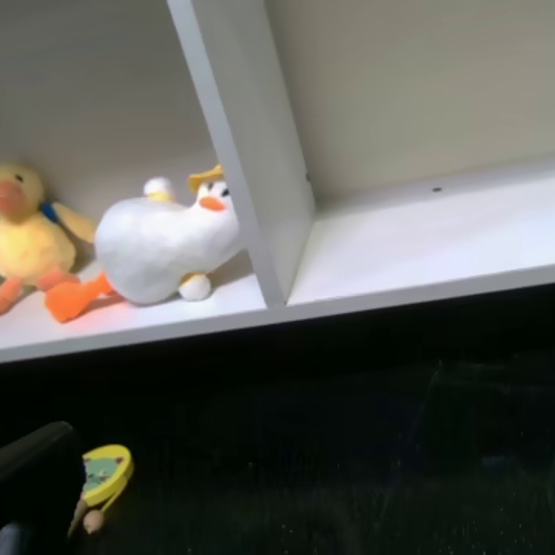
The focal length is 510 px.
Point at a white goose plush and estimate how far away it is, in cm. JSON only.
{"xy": [165, 241], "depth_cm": 34.0}
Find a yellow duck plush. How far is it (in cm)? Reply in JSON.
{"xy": [25, 239], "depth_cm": 43.7}
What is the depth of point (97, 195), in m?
0.47
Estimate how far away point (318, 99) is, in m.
0.44
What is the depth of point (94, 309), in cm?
38.5
